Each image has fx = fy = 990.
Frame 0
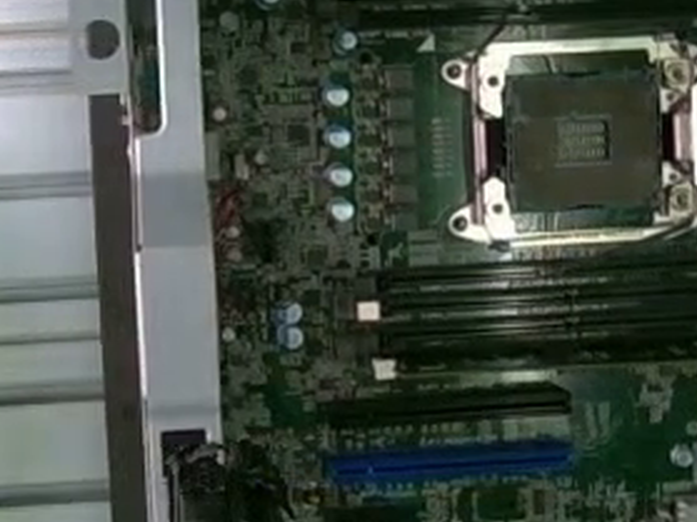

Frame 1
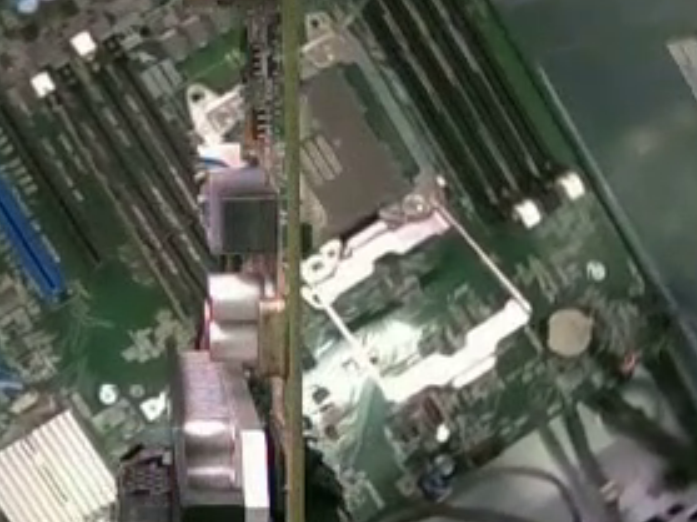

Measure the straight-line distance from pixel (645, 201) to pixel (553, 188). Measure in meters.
Approximately 0.033 m

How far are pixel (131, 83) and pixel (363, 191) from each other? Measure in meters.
Approximately 0.101 m

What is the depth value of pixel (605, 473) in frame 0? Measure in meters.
Approximately 0.394 m

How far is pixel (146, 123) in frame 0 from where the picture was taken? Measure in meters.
Approximately 0.218 m

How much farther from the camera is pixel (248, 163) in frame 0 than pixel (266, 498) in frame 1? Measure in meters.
0.232 m

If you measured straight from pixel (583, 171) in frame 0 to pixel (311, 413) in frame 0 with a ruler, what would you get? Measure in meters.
Approximately 0.134 m

